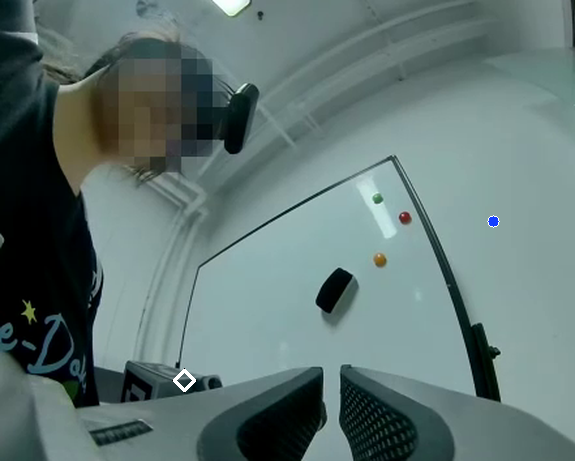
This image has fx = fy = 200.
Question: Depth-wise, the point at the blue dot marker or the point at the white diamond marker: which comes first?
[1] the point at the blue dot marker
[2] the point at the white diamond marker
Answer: 2

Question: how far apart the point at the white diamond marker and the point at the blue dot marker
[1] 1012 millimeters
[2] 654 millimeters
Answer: 1

